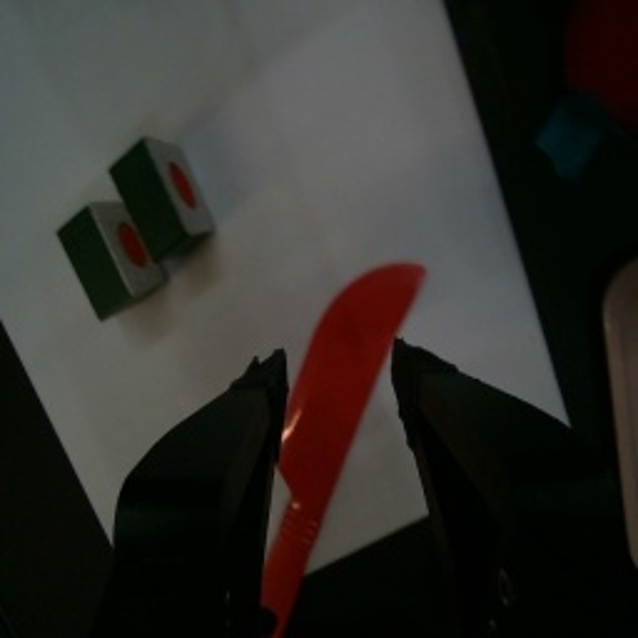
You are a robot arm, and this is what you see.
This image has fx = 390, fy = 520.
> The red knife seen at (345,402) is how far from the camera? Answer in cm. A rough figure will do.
21 cm.
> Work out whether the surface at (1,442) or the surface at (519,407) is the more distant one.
The farther one is the surface at (1,442).
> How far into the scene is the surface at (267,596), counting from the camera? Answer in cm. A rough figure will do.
Maybe 23 cm.
